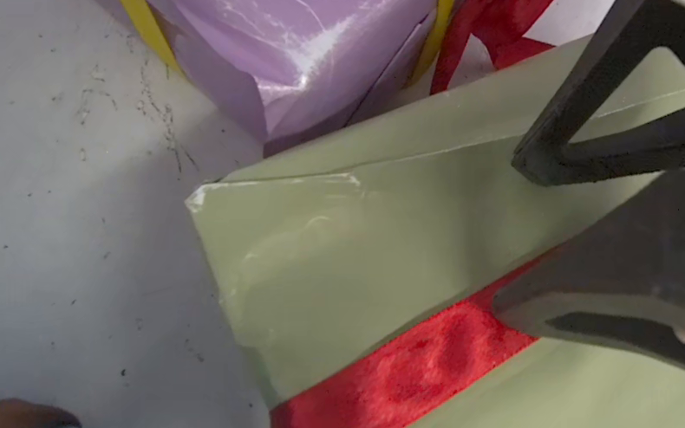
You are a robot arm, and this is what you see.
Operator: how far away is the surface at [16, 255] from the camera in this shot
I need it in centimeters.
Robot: 22.6 centimeters
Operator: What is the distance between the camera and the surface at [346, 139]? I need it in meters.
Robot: 0.169 meters
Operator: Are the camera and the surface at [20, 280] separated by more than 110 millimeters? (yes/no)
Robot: Yes
